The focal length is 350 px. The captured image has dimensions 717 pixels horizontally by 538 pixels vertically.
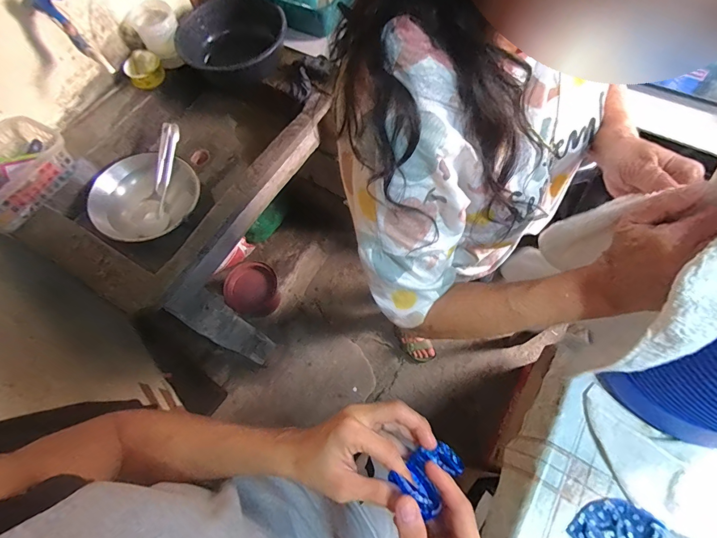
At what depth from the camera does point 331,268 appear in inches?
63.62

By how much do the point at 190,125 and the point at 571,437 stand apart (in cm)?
134.8

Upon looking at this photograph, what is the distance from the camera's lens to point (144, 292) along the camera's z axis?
2.550ft

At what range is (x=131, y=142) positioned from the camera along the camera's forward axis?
3.525 feet

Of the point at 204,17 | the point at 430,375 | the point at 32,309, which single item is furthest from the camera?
the point at 430,375

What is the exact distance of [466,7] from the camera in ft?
0.88

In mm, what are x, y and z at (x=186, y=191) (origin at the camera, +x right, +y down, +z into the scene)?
(-510, -229, 1044)

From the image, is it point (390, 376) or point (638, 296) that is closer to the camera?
point (638, 296)

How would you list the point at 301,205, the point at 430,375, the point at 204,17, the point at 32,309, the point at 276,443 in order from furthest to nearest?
the point at 301,205 → the point at 430,375 → the point at 204,17 → the point at 32,309 → the point at 276,443

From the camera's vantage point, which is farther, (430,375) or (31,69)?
(430,375)

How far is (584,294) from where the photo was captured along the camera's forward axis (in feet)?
1.13

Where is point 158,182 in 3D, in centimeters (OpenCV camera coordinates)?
(-57.6, -24.8, 101.9)

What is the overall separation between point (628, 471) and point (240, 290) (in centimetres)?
126.9

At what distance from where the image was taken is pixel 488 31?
283mm

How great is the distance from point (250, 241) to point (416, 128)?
1483 millimetres

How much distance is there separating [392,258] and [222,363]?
1285mm

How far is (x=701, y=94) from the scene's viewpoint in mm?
1003

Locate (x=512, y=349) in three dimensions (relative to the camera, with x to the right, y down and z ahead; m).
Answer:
(0.617, 0.322, 1.418)

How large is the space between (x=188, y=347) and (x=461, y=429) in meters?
1.12

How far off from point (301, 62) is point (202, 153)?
1.364 ft

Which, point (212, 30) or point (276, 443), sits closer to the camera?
point (276, 443)

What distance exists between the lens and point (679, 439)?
578 mm

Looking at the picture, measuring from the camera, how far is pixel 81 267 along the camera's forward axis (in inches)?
31.97
